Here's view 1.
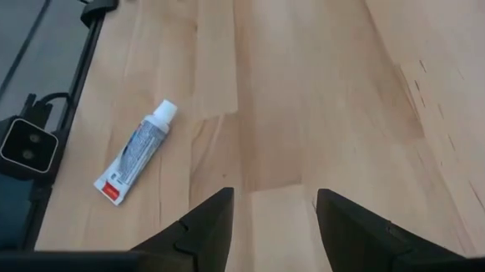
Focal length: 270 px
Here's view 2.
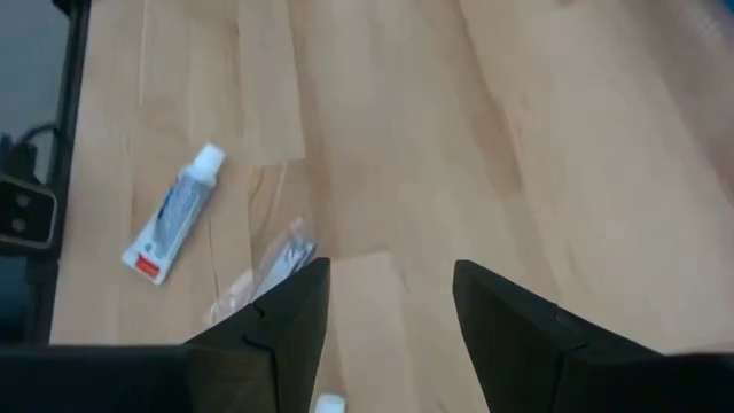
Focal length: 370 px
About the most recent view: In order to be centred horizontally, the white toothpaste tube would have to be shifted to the right.
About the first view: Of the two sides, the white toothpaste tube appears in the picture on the left.
